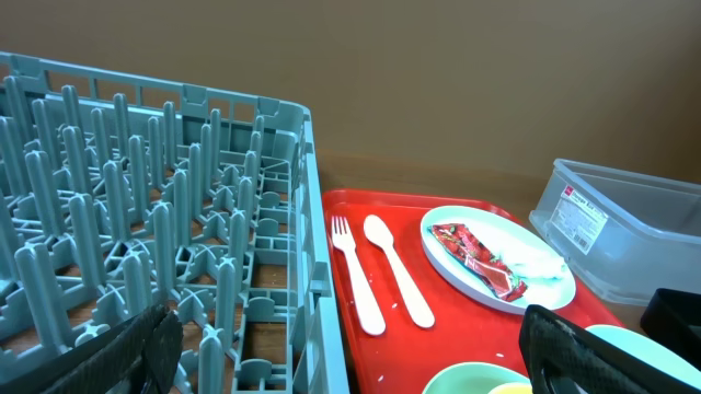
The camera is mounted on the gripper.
What's the vertical misalignment between the gripper heading and the red tray at [400, 357], seen in the wrist cam, in inches?
=> 6.7 inches down.
Question for the scene: gripper goes 2.6 inches ahead in its facing direction — is the red tray at [400, 357] still beyond it? Reply YES or NO.
=> YES.
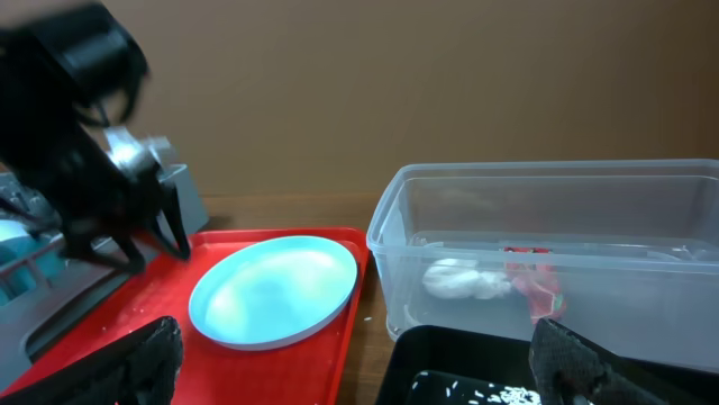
What's the vertical misalignment between the gripper heading and the red tray at [290, 375], seen in the wrist cam, in inches?
=> 7.5 inches down.
Question for the scene: gripper goes 2 inches ahead in its facing direction — is the red tray at [290, 375] still beyond it? Reply YES or NO.
=> YES.
